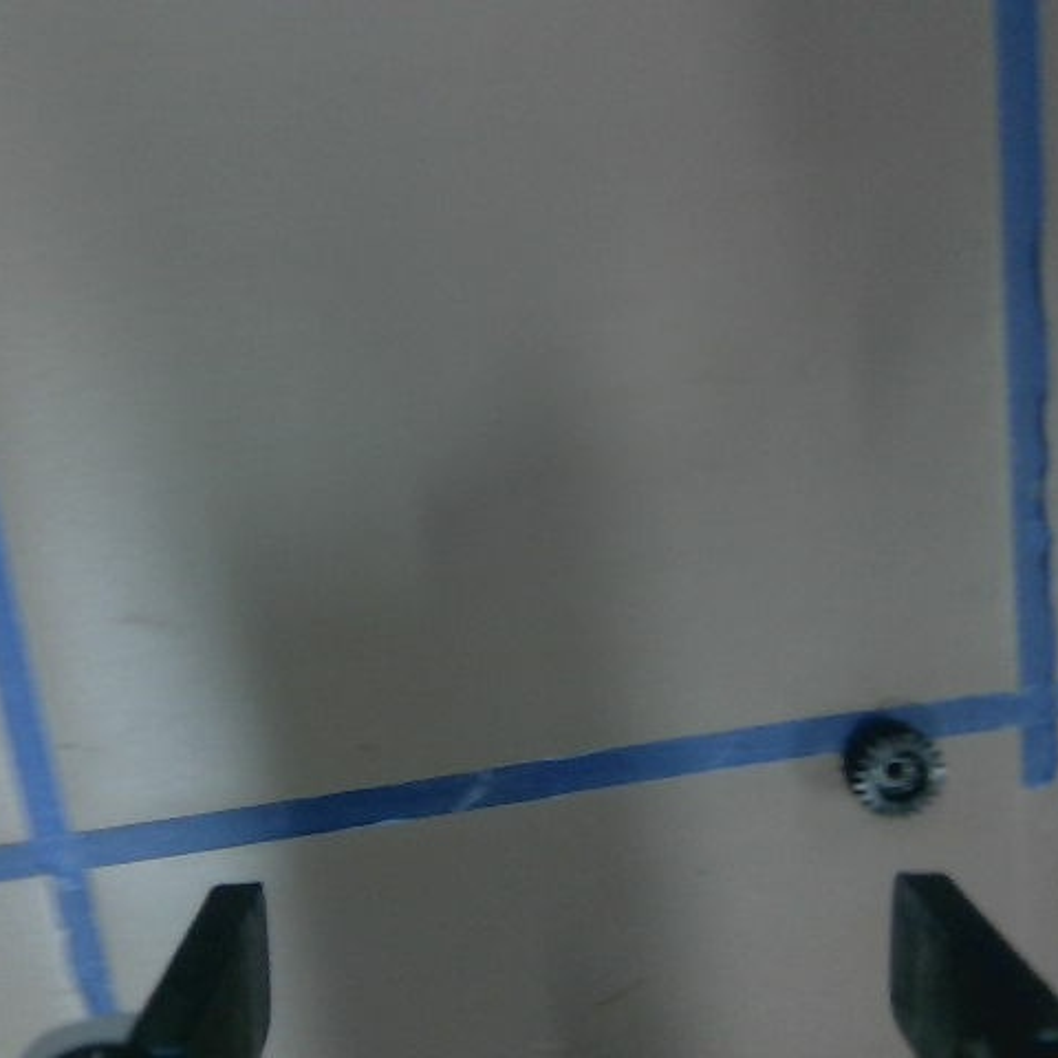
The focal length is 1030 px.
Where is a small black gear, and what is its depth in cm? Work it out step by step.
Location: (895, 770)
Opposite edges: (855, 731), (929, 804)
Apparent size = sqrt((929 - 855)^2 + (804 - 731)^2) = 104 px
True size ≈ 2.7 cm
Depth = focal length * true size / apparent size = 1030 * 2.7 / 104 = 26.7 cm
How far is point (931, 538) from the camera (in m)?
0.248
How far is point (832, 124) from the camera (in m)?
0.225
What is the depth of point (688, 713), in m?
0.256
